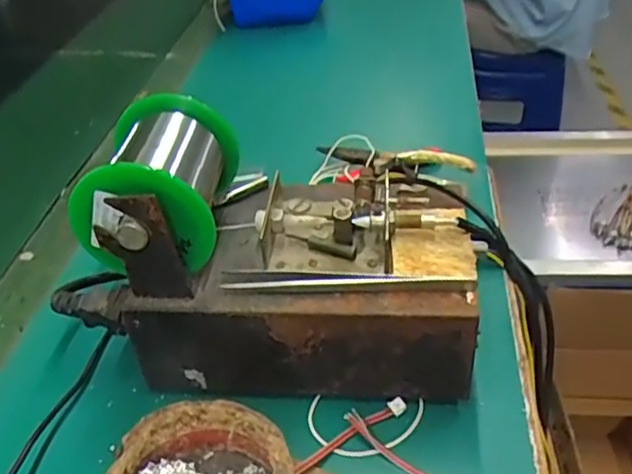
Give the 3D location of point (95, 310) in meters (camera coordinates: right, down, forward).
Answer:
(-0.119, 0.040, 0.345)

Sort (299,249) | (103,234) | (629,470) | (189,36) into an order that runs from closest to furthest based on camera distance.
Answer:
(103,234) < (299,249) < (189,36) < (629,470)

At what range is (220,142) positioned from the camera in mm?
350

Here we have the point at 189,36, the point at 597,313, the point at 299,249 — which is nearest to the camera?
the point at 299,249

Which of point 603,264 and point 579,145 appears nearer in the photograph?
point 603,264

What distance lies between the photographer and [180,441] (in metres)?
0.316

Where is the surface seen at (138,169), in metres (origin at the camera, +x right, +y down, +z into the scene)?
(-0.081, -0.031, 0.289)

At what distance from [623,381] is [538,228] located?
0.304 metres

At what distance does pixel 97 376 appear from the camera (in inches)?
14.68

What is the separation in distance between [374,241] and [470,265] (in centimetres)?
5.3

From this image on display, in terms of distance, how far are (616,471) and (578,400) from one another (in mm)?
135

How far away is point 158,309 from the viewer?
1.046 ft

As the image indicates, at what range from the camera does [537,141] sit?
4.034 feet

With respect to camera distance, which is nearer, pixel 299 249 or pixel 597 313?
pixel 299 249

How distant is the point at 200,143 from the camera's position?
0.350 m

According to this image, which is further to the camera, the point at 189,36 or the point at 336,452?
the point at 189,36

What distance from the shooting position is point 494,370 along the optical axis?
364 millimetres

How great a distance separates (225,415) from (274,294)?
0.062 meters

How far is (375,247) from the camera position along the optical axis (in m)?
0.340

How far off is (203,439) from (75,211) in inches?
5.06

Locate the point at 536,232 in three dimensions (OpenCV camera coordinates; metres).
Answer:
(0.357, -0.006, 1.031)

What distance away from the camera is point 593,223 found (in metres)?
1.051

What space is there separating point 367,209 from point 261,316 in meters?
0.082
